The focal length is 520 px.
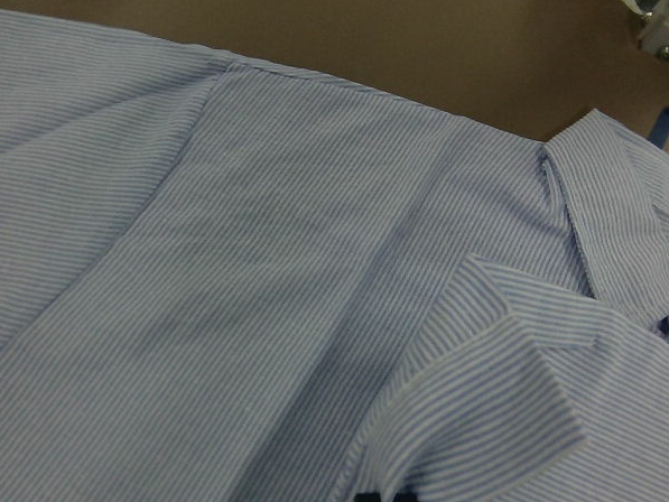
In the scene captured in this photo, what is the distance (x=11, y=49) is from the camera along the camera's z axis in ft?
0.90

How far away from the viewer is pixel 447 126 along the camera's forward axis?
0.916ft

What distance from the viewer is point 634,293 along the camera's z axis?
0.25 m

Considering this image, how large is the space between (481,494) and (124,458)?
14.2cm

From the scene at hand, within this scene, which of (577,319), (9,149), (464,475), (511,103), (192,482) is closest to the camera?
(464,475)

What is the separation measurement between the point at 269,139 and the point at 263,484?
0.16 m

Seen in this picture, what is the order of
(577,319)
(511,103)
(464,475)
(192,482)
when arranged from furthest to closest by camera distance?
(511,103)
(577,319)
(192,482)
(464,475)

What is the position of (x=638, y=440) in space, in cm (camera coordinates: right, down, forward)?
(13.6, 8.5, 23.1)

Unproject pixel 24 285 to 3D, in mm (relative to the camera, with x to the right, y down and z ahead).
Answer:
(-138, 15, 232)

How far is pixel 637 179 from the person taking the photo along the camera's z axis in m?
0.27

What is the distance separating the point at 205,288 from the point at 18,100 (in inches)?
5.52

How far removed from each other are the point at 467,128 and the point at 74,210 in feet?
0.67

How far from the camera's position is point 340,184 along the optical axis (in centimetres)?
26.4

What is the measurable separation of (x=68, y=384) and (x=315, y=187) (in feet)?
0.47

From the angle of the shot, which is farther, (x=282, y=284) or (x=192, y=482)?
(x=282, y=284)

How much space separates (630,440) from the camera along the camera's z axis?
231mm

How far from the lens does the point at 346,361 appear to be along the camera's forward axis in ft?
0.77

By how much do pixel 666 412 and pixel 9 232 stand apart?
313 millimetres

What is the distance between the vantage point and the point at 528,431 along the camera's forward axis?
153mm

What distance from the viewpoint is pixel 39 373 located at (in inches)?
8.70

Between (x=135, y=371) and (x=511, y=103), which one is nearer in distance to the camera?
(x=135, y=371)

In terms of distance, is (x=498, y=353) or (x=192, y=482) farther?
(x=192, y=482)

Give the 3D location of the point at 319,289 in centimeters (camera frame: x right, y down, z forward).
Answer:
(-0.7, 1.8, 24.3)
